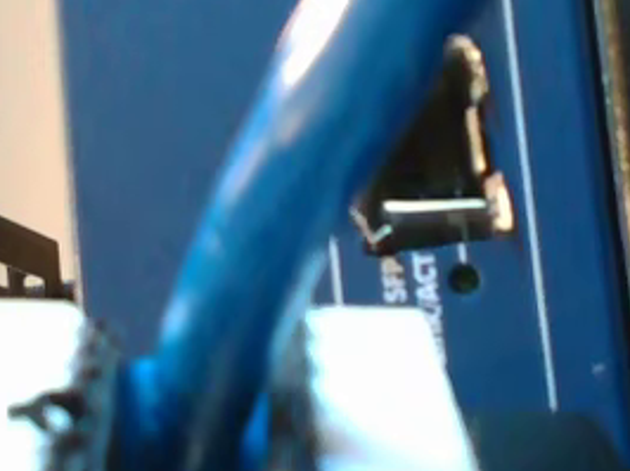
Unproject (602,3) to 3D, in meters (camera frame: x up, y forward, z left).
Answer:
(0.017, 0.110, -0.021)

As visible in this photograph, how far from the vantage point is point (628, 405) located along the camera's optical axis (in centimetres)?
11.2

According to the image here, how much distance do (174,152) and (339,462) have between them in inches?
1.85

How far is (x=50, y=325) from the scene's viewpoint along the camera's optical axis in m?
0.099

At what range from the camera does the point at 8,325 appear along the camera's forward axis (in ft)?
0.326

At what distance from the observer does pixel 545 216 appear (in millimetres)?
116

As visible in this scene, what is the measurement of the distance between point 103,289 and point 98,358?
0.027 metres

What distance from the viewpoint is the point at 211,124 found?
123mm

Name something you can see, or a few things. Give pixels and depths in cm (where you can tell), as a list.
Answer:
- blue network switch (171, 24): 12.6 cm
- cable (406, 72)

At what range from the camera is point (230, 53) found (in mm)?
124

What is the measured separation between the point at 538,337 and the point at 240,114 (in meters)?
0.031

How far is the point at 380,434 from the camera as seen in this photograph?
87mm

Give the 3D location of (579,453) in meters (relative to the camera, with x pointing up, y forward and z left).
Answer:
(-0.013, 0.086, -0.016)

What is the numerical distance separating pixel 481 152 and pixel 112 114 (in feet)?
0.104

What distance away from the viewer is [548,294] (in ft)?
0.376
